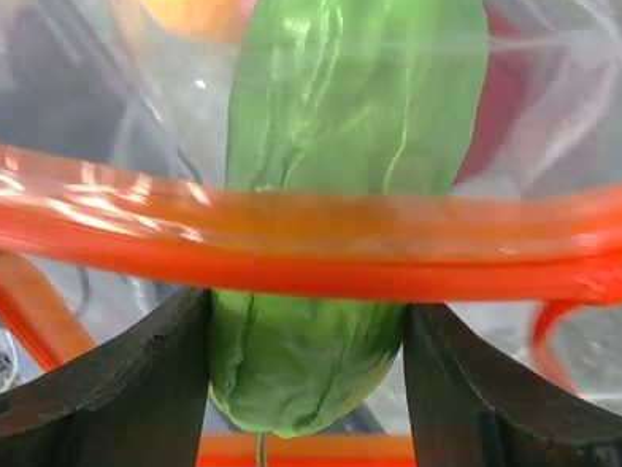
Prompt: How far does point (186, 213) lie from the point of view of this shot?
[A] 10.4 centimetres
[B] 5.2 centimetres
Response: A

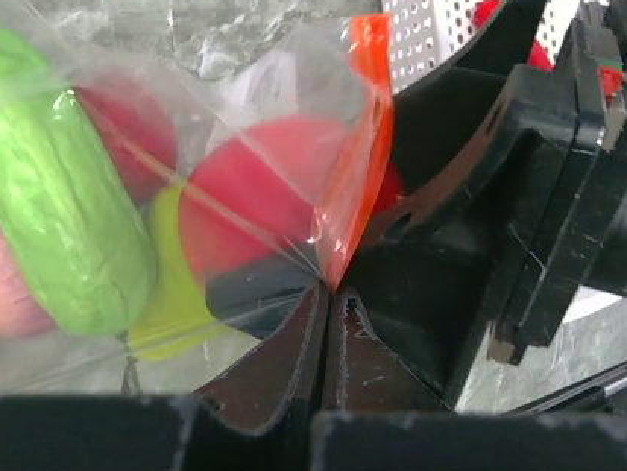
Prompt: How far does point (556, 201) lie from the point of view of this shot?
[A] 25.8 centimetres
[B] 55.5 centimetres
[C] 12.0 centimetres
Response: C

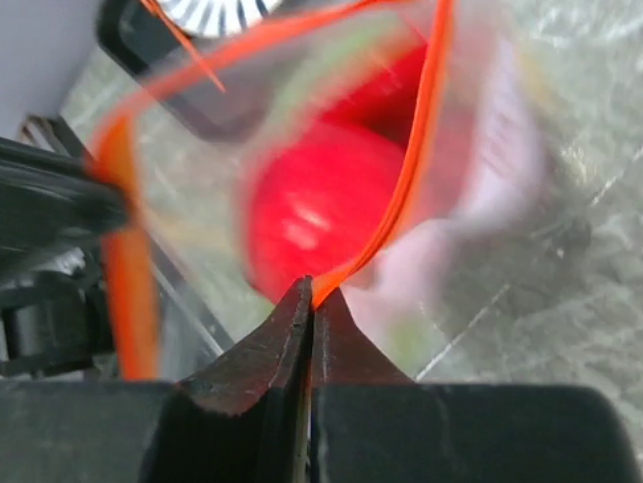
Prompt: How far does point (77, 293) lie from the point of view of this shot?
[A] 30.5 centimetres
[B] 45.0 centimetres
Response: B

